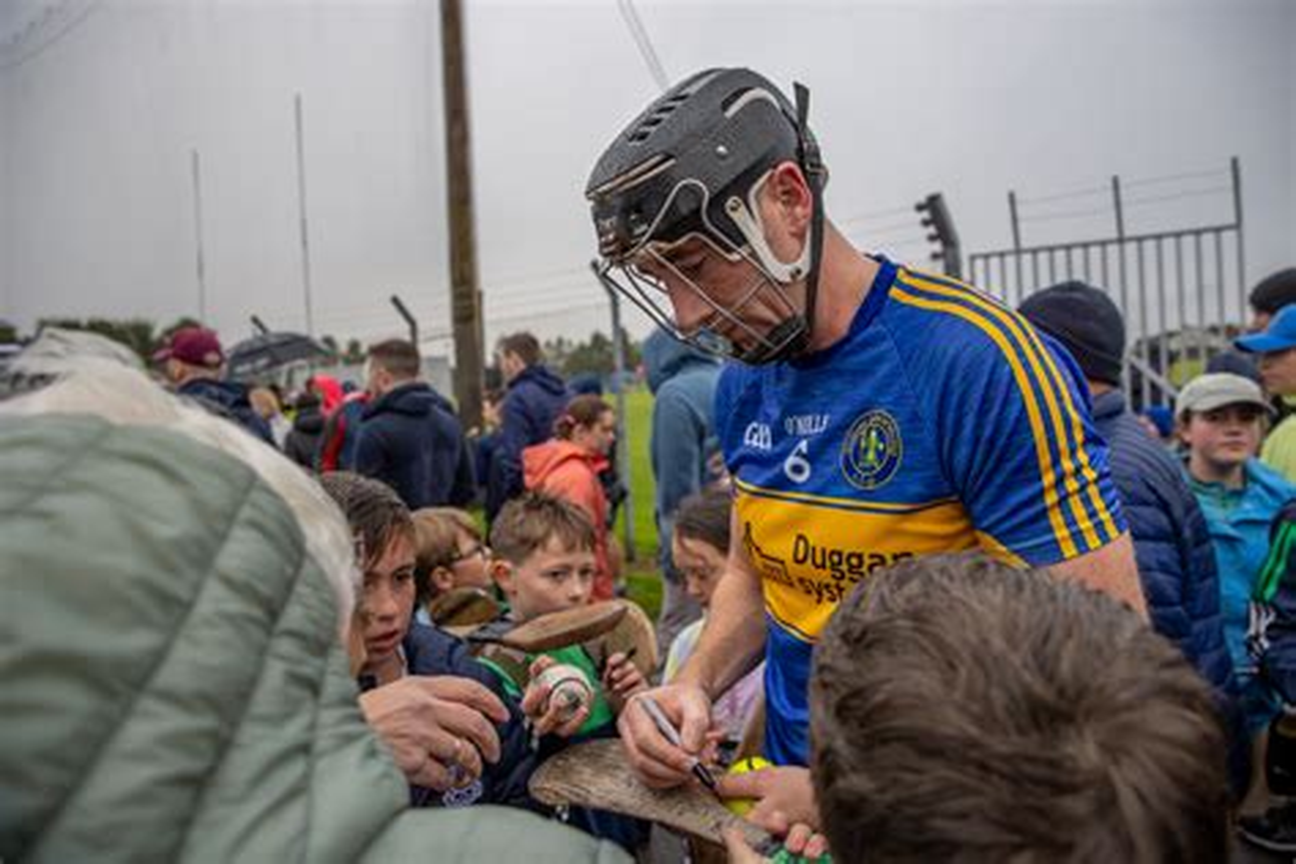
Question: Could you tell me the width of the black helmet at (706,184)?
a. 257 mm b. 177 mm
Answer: a

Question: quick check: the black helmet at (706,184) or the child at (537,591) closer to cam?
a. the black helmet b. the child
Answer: a

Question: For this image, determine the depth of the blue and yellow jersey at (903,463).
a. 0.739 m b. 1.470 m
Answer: b

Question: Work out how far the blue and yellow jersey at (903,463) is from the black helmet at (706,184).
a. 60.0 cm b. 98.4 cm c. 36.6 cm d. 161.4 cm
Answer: c

